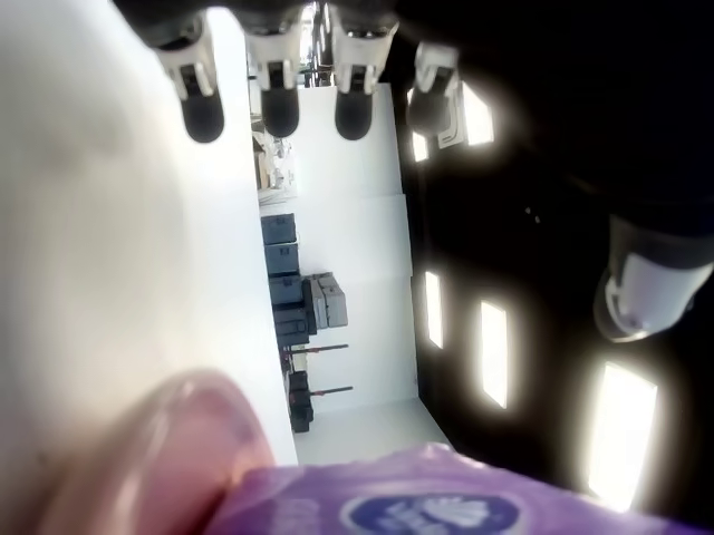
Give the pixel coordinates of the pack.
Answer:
[445,497]

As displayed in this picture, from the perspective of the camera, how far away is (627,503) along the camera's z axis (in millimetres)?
1661
